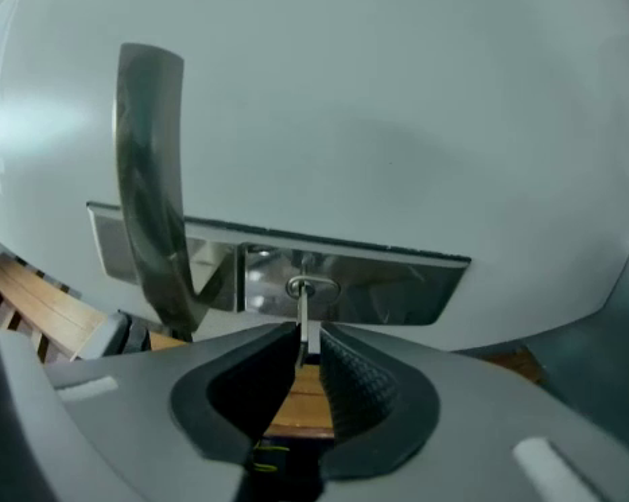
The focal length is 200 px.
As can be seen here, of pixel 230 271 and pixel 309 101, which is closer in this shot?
pixel 309 101

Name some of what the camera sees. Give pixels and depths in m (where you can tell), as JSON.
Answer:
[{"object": "thin silver key", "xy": [302, 311]}, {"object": "curved brushed-metal lever handle", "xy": [152, 182]}, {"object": "shiny rectangular metal lock plate", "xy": [393, 281], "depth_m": 0.147}, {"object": "plain white door", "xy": [393, 88], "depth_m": 0.092}]

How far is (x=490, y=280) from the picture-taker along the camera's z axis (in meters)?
0.163

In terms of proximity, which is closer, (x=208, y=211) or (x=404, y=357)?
(x=404, y=357)

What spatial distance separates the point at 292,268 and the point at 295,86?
114mm

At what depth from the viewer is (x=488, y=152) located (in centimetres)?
10.8

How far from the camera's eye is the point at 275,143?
0.108m

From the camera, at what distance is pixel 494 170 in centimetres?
11.4

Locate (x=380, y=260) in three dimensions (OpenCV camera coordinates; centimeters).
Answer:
(4.6, 0.7, 13.8)

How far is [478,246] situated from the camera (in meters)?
0.144

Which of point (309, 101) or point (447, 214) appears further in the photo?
point (447, 214)

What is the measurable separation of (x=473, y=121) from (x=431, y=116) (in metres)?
0.034

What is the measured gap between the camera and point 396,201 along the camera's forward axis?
126 mm

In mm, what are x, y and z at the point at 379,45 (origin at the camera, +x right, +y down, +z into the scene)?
(38, -117, 80)

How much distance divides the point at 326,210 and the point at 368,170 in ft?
0.121

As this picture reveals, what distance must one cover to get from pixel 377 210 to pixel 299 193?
5.3 cm

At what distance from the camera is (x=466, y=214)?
13.1cm

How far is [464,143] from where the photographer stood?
0.106 m
